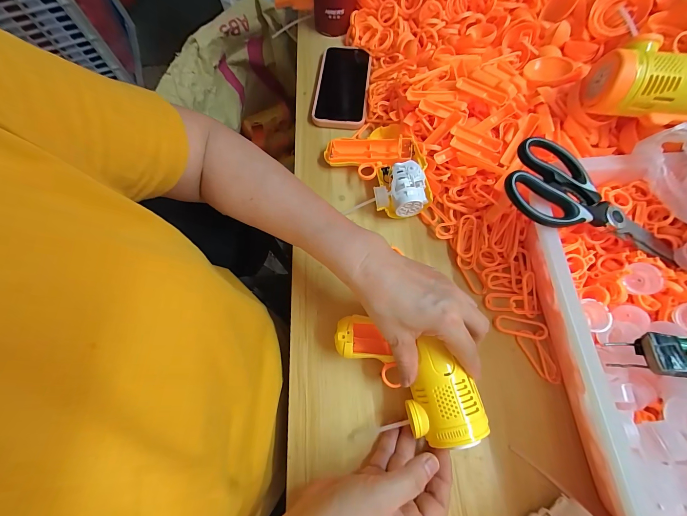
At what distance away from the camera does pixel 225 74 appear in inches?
26.70

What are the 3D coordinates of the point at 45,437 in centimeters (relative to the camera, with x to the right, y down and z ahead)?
(-13.7, 8.2, 13.7)

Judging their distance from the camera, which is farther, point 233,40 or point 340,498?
point 233,40

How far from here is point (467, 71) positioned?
396mm

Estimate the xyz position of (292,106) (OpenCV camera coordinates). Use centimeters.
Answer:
(-13.8, -41.1, 80.8)

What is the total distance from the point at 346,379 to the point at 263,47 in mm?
748

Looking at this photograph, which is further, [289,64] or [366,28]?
[289,64]

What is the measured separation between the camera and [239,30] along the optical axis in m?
0.635

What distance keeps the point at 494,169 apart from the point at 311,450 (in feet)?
1.226

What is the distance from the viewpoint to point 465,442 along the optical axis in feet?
0.820

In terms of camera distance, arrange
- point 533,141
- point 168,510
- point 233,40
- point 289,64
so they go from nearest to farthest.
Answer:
point 168,510, point 533,141, point 233,40, point 289,64

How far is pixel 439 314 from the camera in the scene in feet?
0.771

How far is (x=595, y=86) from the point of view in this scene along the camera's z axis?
0.320 meters

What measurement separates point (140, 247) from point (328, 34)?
1.672ft

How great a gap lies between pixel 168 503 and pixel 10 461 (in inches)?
3.33

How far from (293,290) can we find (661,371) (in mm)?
340

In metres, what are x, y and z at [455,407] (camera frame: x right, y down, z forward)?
(0.097, 0.129, 0.257)

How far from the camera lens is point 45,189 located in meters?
0.162

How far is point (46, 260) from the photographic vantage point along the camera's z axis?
15.6 cm

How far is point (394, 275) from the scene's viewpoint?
0.247m

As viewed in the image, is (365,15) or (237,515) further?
(365,15)

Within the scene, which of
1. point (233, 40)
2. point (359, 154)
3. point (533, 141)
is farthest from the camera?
point (233, 40)

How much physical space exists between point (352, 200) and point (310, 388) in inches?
9.46
